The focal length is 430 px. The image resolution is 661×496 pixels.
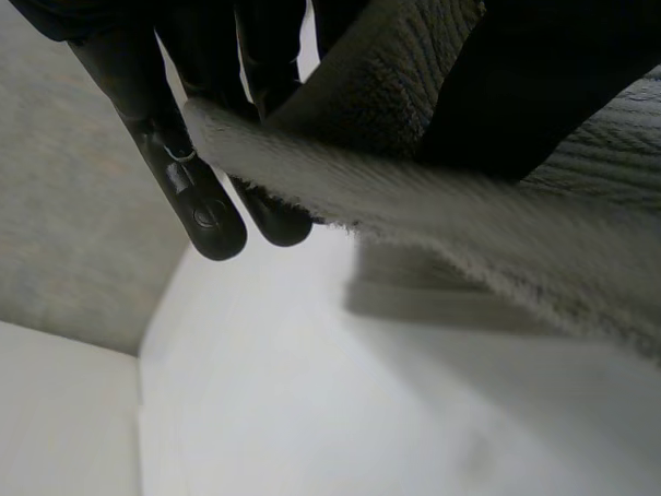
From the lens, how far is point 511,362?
0.17 meters

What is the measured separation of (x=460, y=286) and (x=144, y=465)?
411 millimetres

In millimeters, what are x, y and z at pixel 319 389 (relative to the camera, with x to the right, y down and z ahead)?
(-7, 86, 259)

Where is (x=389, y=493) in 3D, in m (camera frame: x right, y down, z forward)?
(0.026, 0.108, 0.187)

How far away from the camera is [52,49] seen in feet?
1.74

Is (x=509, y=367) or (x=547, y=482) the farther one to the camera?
(x=509, y=367)

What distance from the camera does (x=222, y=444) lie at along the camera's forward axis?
0.33 meters

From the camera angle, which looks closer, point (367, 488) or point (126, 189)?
point (367, 488)

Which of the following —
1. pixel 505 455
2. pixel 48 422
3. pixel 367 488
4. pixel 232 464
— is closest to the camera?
pixel 505 455

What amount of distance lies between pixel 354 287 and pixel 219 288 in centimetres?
24.5

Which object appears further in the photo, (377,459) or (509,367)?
(377,459)

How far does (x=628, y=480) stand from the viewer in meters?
0.12

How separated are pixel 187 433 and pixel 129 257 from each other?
33.6cm

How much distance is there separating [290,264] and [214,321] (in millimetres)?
138

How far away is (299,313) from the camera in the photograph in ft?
1.03

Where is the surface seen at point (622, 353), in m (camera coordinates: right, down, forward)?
(0.095, 0.035, 0.139)

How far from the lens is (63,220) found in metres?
0.58

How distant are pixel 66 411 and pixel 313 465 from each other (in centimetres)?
39.0

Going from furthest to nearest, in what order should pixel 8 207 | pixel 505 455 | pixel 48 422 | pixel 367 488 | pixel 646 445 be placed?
pixel 8 207 → pixel 48 422 → pixel 367 488 → pixel 505 455 → pixel 646 445

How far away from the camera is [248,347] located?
358 millimetres

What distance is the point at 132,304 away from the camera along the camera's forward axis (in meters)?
0.66

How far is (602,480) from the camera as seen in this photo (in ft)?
0.42

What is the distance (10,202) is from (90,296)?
163 mm
